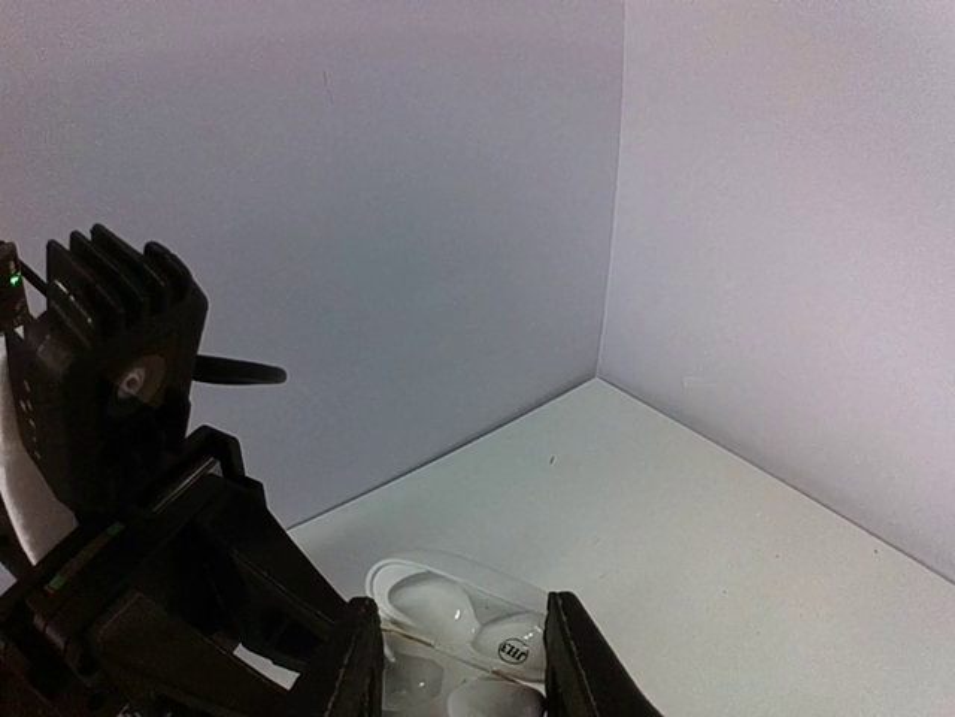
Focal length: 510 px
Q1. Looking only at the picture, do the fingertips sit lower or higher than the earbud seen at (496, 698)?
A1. higher

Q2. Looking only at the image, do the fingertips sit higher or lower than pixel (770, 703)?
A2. higher

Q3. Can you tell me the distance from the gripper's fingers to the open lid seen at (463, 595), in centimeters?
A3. 1.7

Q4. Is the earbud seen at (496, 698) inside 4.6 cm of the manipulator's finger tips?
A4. yes

